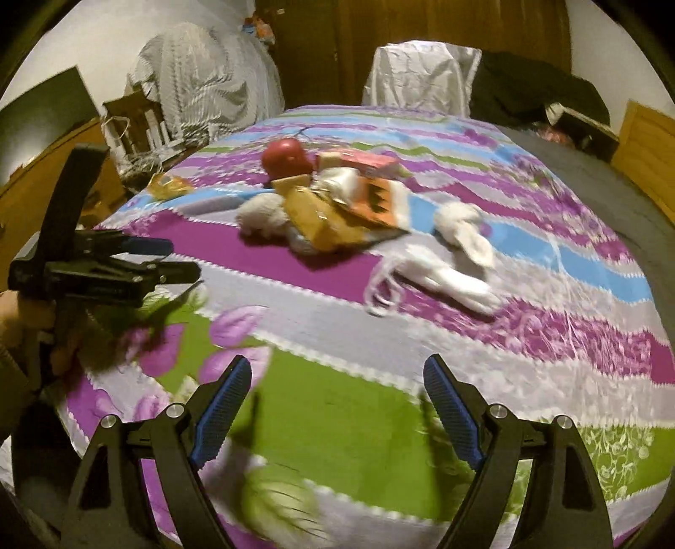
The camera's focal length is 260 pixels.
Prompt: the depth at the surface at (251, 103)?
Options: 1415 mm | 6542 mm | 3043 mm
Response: 1415 mm

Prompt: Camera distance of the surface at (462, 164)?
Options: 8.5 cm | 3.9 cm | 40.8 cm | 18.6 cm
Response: 40.8 cm

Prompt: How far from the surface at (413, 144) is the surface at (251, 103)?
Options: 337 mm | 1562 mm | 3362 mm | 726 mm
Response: 1562 mm

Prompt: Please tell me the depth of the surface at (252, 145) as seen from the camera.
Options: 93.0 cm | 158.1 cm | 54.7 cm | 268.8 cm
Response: 54.7 cm

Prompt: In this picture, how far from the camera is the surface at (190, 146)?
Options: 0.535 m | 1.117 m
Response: 1.117 m

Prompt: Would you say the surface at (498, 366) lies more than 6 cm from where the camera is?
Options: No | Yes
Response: Yes

